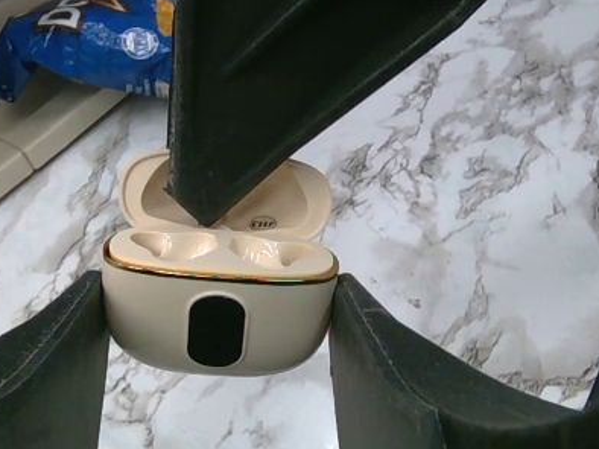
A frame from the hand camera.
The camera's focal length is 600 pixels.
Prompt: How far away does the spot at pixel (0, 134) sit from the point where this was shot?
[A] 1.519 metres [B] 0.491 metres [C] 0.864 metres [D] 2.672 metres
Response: [B] 0.491 metres

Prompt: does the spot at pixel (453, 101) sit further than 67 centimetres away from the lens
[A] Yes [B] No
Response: [B] No

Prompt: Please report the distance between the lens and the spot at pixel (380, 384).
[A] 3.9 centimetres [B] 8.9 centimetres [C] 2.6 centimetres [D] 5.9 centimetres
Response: [B] 8.9 centimetres

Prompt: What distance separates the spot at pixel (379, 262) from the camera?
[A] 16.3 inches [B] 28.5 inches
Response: [A] 16.3 inches

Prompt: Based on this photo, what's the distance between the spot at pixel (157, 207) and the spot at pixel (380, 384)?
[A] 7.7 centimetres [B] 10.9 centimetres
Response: [A] 7.7 centimetres

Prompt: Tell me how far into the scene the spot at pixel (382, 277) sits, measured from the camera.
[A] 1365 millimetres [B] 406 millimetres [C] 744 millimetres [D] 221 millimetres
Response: [B] 406 millimetres

